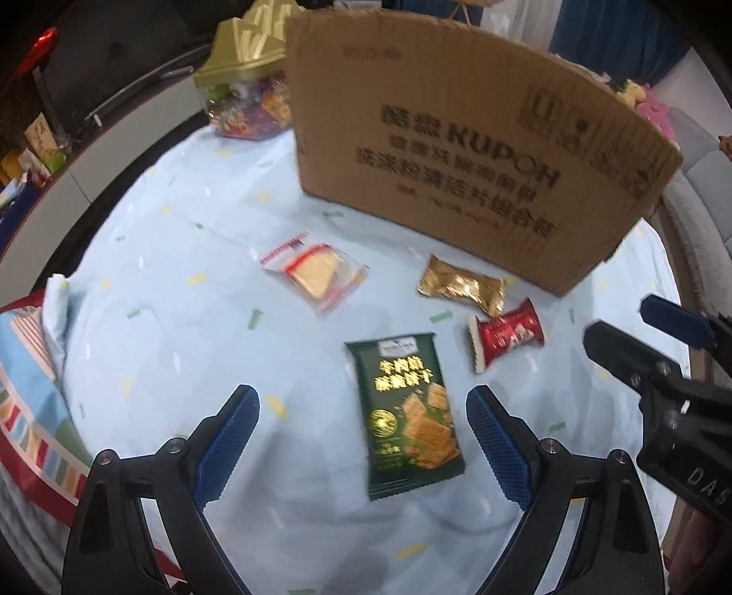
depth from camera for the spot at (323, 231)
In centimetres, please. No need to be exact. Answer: 20 centimetres.
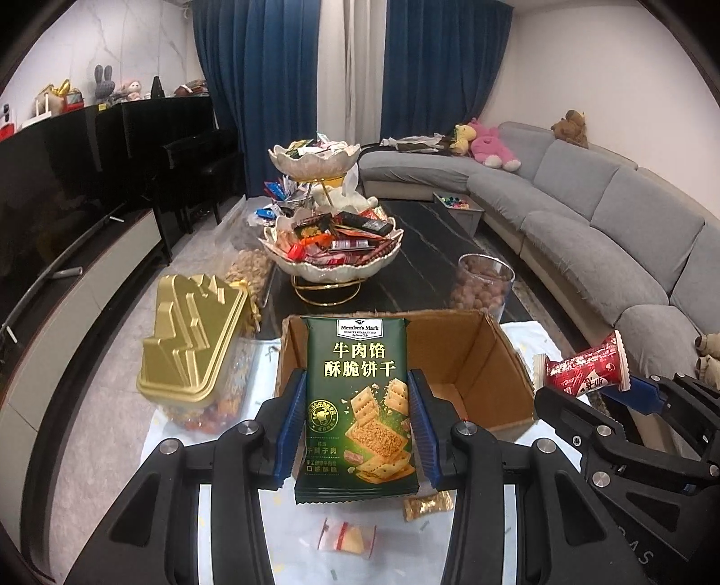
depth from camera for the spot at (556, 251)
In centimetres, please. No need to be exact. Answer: 91 centimetres.
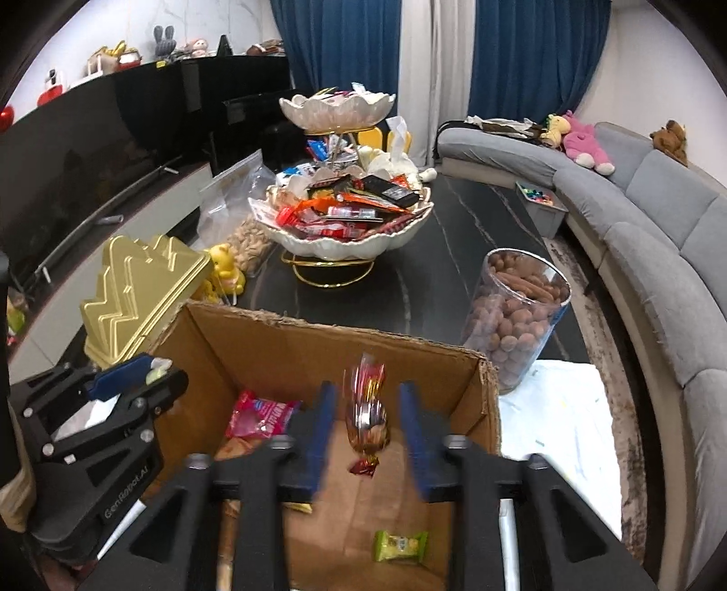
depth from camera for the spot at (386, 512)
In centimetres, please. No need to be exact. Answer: 21 centimetres.
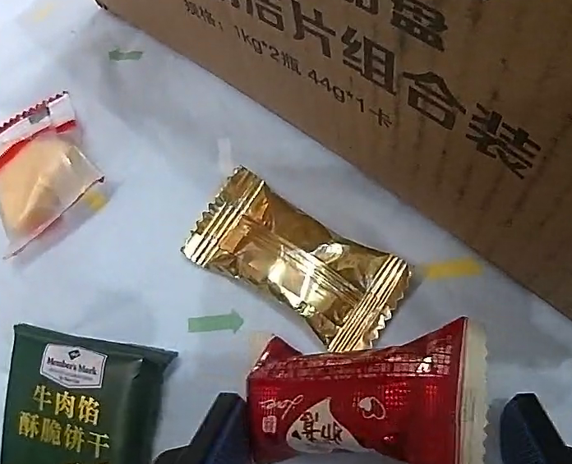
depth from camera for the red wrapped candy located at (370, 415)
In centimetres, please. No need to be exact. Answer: 10 centimetres.
